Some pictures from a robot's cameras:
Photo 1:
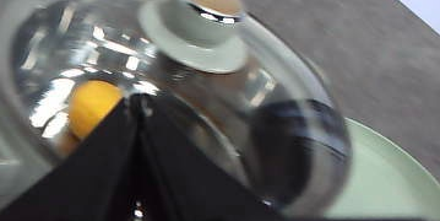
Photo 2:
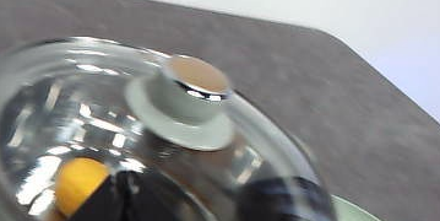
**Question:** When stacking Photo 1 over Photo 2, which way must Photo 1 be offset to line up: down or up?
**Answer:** down

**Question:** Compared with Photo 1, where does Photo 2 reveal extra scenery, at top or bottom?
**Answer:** top

